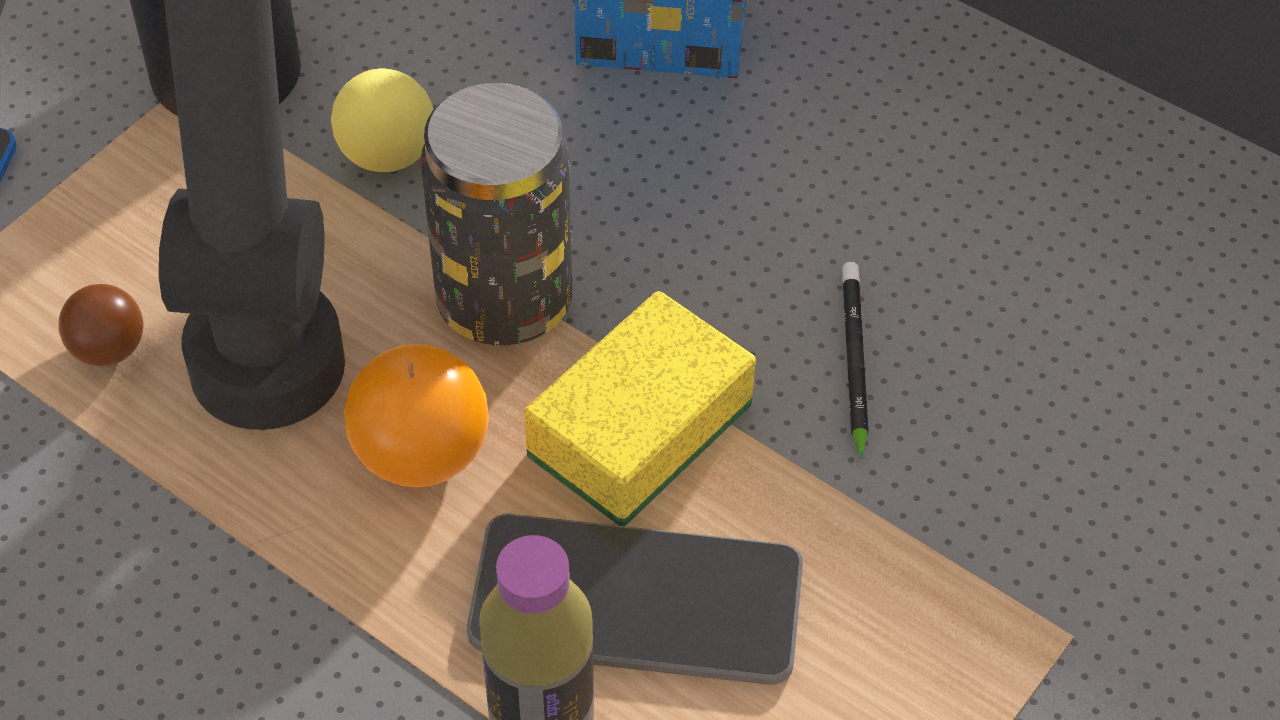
more remote of the sponge at x=639, y=407 and the bottle at x=537, y=637 = sponge
distance camera to the surface at x=1230, y=211 (m) = 1.20
the pen at x=855, y=355 depth (m) = 1.13
the ball at x=100, y=325 distance from lens (m) = 1.10
